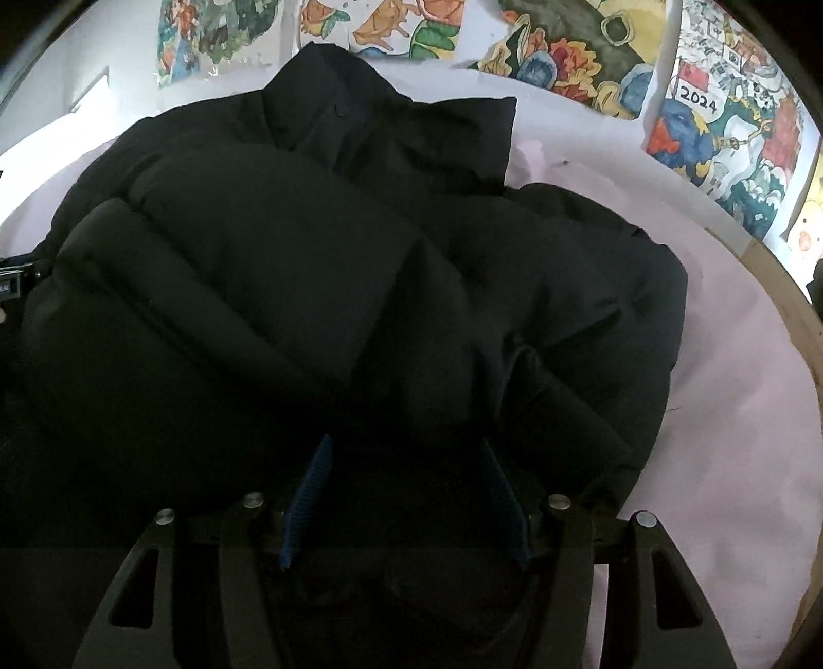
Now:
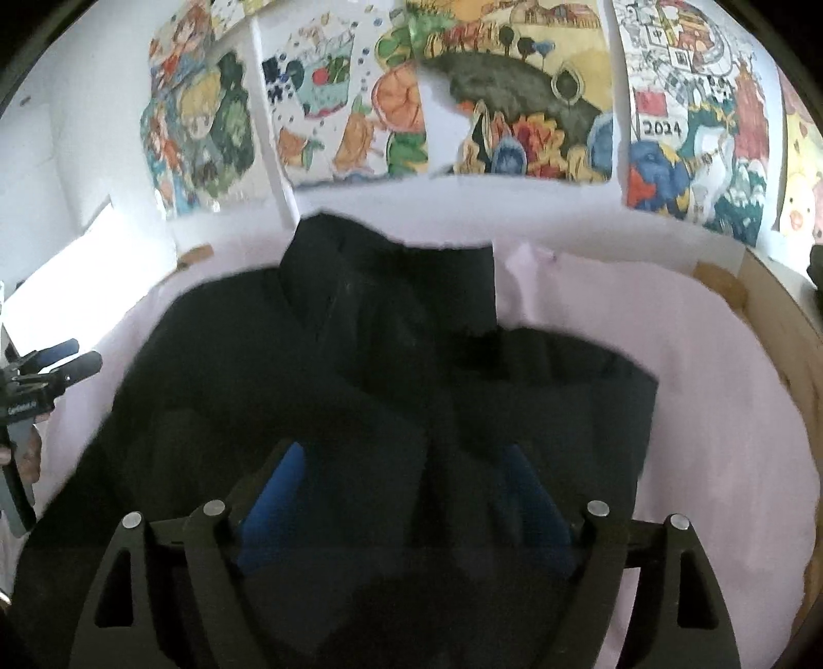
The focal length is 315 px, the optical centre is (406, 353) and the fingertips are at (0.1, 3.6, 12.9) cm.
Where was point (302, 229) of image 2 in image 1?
[301, 55]
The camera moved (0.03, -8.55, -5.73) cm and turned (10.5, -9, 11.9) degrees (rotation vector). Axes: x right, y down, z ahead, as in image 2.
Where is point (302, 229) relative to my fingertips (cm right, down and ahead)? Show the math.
Match in image 1: (301, 55)
Lens distortion: too large to triangulate
Depth ~ 24.8 cm
Right of the camera ~ -9.1 cm
Down from the camera ~ -10.8 cm
Offset = (right, down, depth) - fingertips = (-9.1, -10.8, 24.8) - (0.1, 3.6, 12.9) = (-9.2, -14.4, 11.9) cm
Between the fingers? no
